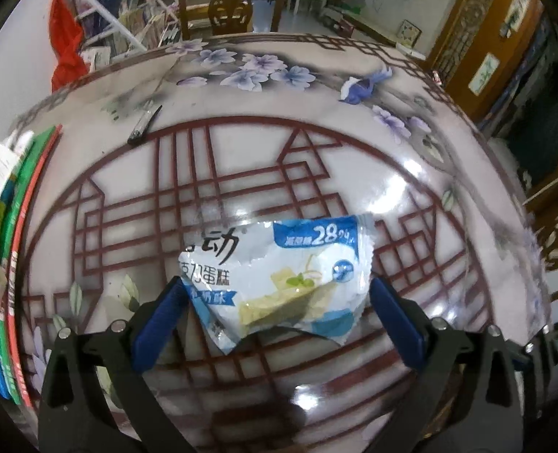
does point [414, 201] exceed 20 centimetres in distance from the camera No
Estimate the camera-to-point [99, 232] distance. 12.0 centimetres
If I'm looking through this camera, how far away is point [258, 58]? 22.8 centimetres
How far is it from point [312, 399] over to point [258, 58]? 34.2 centimetres
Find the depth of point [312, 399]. 9.8 centimetres
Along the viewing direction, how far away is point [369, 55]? 28.7 centimetres
